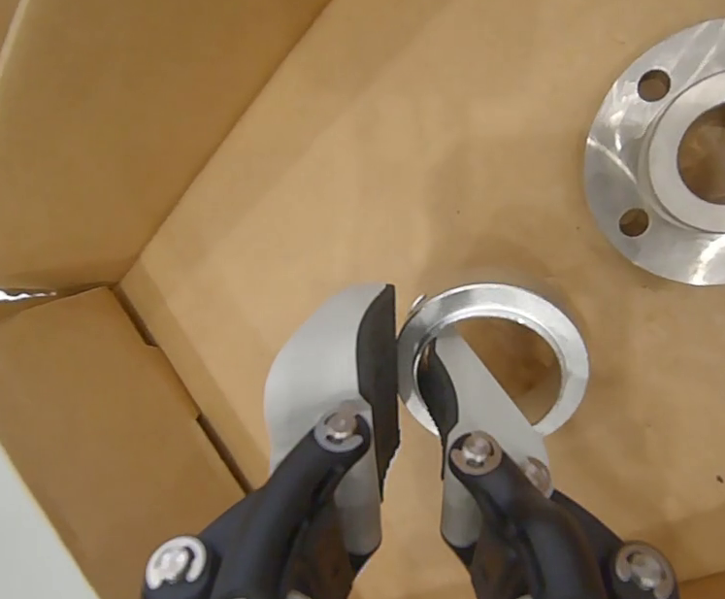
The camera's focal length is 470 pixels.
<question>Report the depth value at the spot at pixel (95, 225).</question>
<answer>187 millimetres.</answer>
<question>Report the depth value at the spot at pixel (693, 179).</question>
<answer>102 millimetres.</answer>
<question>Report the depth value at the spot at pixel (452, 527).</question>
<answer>86 millimetres.</answer>
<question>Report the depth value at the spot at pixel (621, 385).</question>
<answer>120 millimetres.</answer>
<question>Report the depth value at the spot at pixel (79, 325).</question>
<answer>204 millimetres.</answer>
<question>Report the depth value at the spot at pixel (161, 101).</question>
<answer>151 millimetres.</answer>
